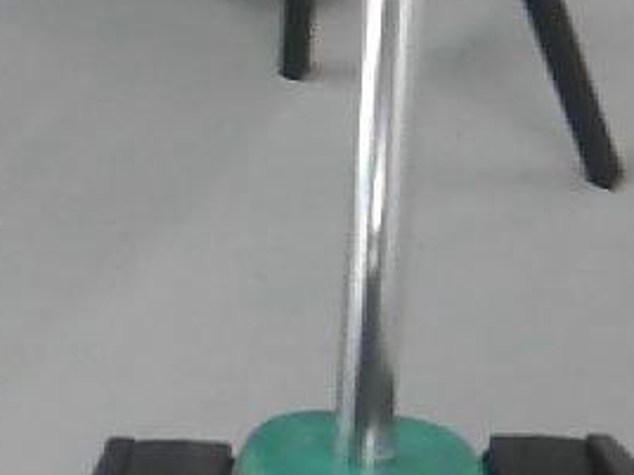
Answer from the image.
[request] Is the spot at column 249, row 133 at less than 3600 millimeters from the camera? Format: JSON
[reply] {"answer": true}
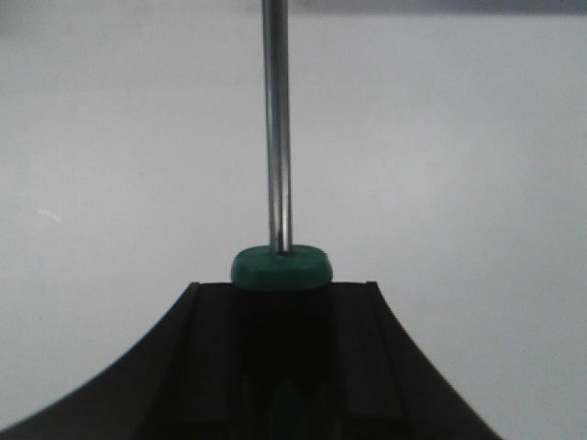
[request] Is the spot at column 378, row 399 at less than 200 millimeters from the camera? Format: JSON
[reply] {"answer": true}
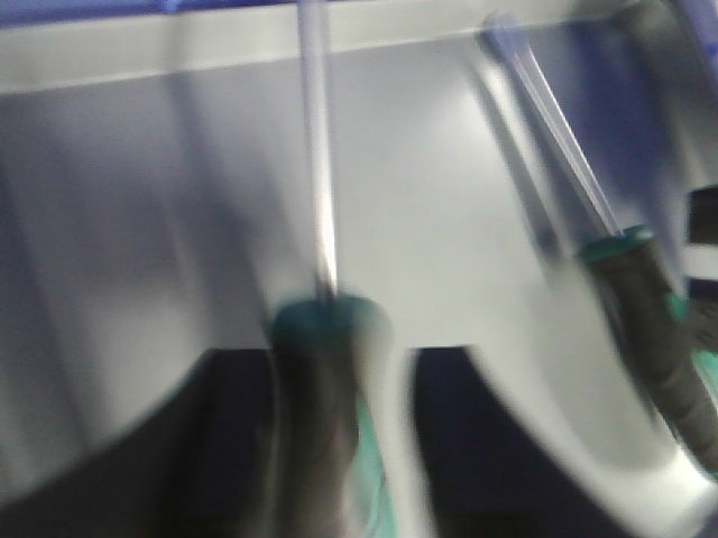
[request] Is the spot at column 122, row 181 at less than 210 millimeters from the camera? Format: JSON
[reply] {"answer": true}
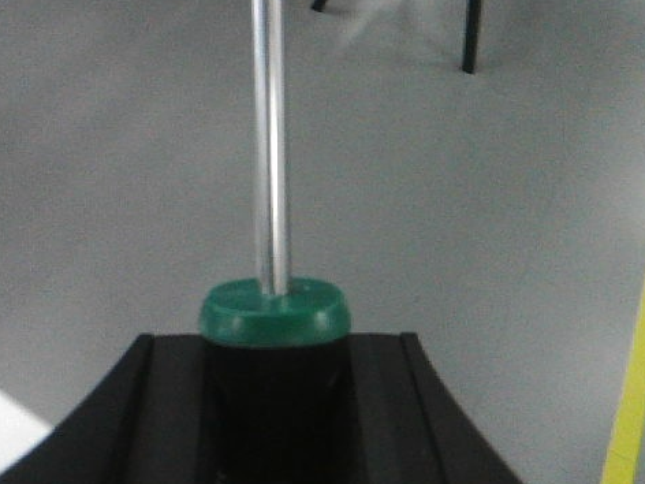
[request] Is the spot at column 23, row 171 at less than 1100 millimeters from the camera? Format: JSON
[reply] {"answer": false}
